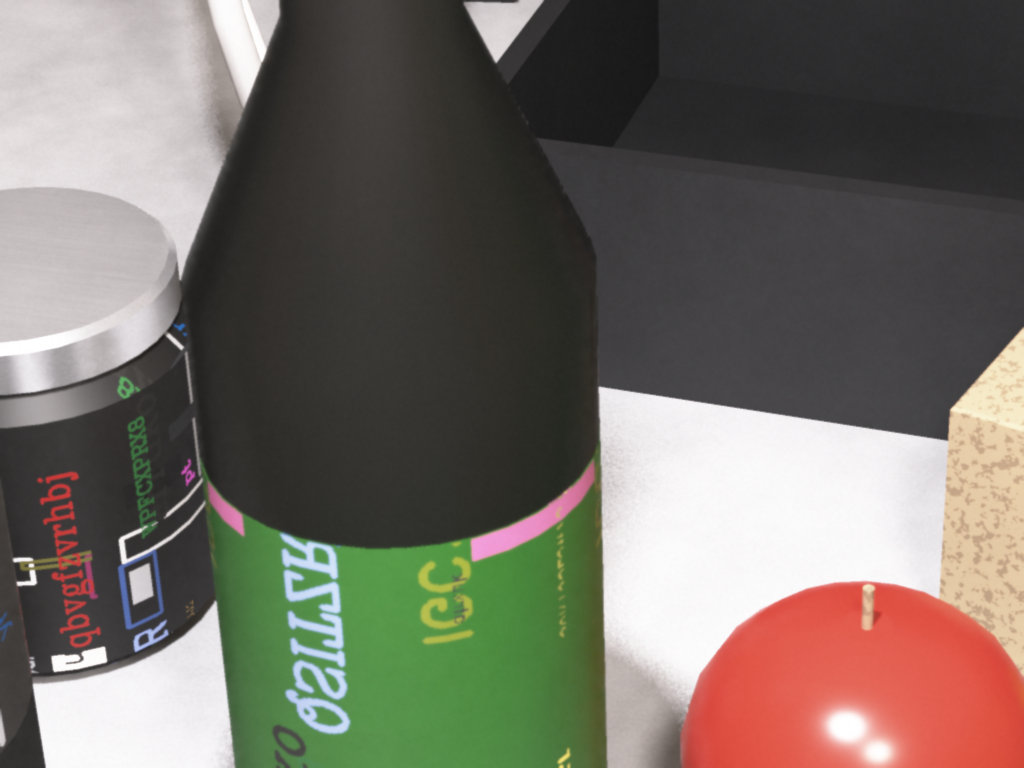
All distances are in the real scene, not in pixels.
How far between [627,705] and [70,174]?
0.336 meters

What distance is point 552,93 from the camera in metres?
0.867

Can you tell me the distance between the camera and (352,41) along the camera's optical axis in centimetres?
47.5

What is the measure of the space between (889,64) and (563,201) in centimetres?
46.7

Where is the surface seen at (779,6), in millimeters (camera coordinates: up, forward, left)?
(128, 956, -90)

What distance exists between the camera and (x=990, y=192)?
0.907 metres

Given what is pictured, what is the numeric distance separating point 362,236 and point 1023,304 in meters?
0.326

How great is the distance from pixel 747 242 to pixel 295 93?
31.6 centimetres

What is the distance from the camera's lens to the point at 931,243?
30.02 inches

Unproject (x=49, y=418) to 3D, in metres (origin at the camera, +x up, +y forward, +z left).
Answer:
(-0.008, 0.672, 0.110)

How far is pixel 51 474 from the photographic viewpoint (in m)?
0.679

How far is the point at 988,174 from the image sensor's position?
91.7 centimetres

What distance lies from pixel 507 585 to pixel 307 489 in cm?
4.2

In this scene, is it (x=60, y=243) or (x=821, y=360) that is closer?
(x=60, y=243)

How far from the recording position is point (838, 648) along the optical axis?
60.0 centimetres

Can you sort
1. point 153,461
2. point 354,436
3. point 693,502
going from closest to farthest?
1. point 354,436
2. point 153,461
3. point 693,502

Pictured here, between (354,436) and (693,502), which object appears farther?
(693,502)

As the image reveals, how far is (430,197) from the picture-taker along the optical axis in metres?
0.482

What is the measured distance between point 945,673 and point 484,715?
11.8cm

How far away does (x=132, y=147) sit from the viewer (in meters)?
0.960

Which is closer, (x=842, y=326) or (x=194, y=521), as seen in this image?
(x=194, y=521)

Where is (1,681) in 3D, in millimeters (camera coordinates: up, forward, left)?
(-66, 626, 113)

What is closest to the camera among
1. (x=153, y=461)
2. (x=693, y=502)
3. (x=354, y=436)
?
(x=354, y=436)
